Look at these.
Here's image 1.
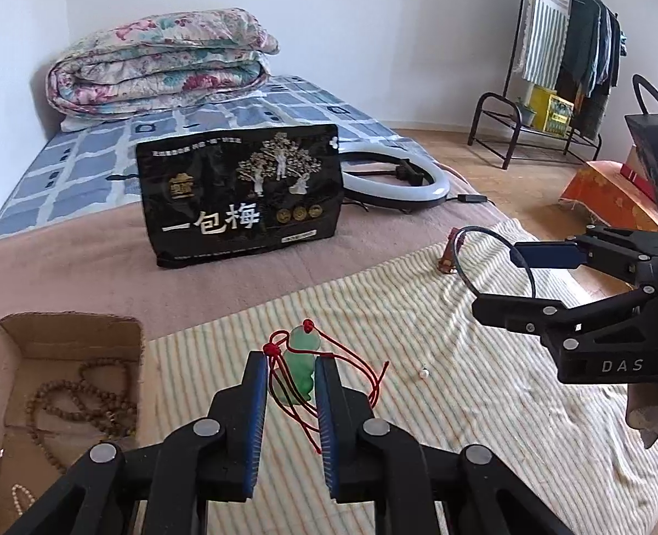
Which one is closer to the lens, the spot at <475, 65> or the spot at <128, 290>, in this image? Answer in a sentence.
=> When the spot at <475, 65> and the spot at <128, 290> are compared by distance to the camera, the closer is the spot at <128, 290>.
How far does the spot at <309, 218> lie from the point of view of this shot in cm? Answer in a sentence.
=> Looking through the camera, the spot at <309, 218> is about 40.8 centimetres away.
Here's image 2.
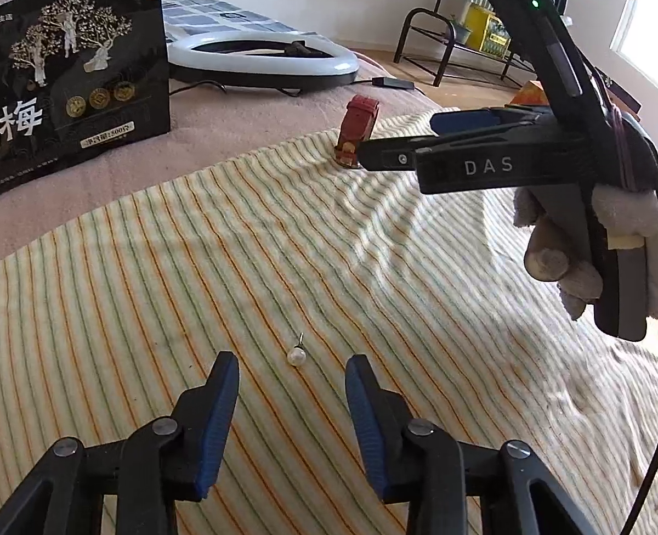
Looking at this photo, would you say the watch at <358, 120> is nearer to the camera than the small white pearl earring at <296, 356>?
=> no
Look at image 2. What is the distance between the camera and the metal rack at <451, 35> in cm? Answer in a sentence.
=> The metal rack at <451, 35> has a depth from the camera of 133.1 centimetres.
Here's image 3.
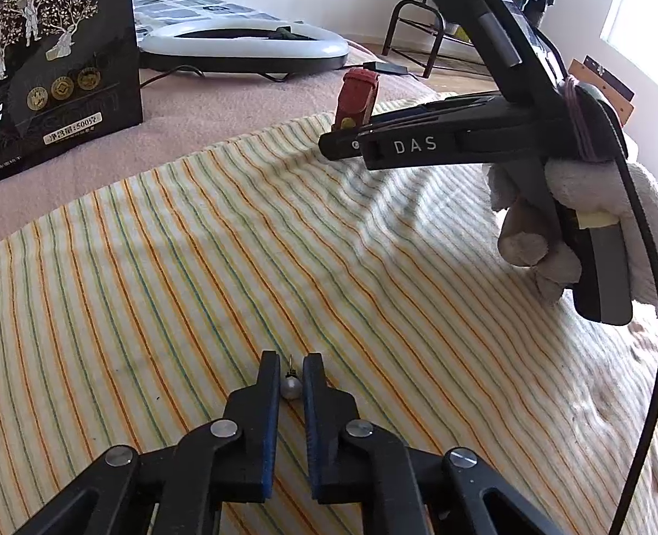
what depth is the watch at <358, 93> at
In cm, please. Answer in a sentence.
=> Looking through the camera, the watch at <358, 93> is about 18.9 centimetres away.
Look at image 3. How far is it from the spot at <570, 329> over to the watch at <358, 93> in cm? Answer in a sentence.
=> The distance from the spot at <570, 329> to the watch at <358, 93> is 20.1 centimetres.
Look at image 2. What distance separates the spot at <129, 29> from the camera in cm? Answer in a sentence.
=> The spot at <129, 29> has a depth from the camera of 17.1 centimetres.
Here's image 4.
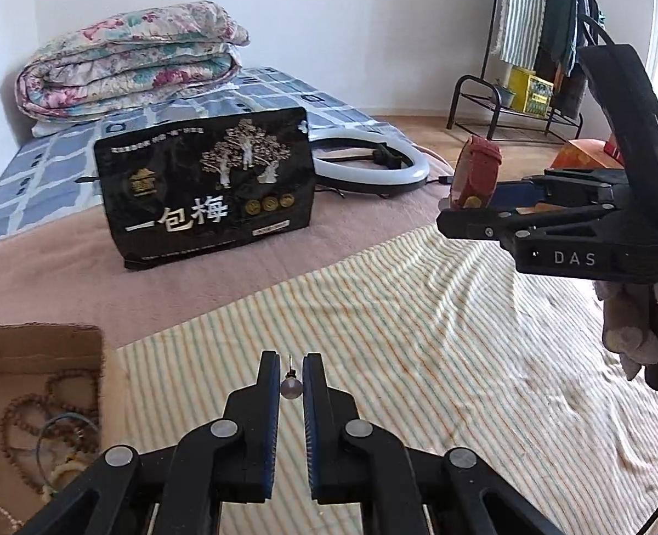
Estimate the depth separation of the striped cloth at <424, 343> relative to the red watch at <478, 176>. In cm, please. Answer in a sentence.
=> Seen from the camera, the striped cloth at <424, 343> lies further off than the red watch at <478, 176> by about 13.1 centimetres.
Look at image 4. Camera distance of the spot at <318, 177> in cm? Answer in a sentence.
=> The camera's distance to the spot at <318, 177> comes out to 48.0 centimetres.
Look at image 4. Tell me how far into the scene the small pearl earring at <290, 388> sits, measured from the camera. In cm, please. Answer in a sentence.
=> The camera sees the small pearl earring at <290, 388> at a depth of 11.6 centimetres.
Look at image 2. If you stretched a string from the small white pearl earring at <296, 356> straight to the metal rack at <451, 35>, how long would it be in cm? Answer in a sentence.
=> The straight-line distance between the small white pearl earring at <296, 356> and the metal rack at <451, 35> is 181.1 centimetres.
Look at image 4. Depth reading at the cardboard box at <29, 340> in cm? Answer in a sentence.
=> From the lens, the cardboard box at <29, 340> is about 19.1 centimetres away.
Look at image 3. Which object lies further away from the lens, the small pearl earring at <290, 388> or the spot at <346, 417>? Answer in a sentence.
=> Comparing the small pearl earring at <290, 388> with the spot at <346, 417>, the object at greater depth is the small pearl earring at <290, 388>.
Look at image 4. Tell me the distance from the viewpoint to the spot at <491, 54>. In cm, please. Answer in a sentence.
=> From the lens, the spot at <491, 54> is about 154.9 centimetres away.
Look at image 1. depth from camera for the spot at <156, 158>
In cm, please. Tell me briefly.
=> The depth of the spot at <156, 158> is 30.7 centimetres.
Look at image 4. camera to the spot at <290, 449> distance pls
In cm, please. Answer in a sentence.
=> Looking through the camera, the spot at <290, 449> is about 22.1 centimetres away.
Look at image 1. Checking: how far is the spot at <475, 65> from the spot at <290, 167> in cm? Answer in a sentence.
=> distance from the spot at <475, 65> to the spot at <290, 167> is roughly 211.1 centimetres
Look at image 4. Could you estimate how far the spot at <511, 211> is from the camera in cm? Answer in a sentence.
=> The estimated depth of the spot at <511, 211> from the camera is 16.6 centimetres.
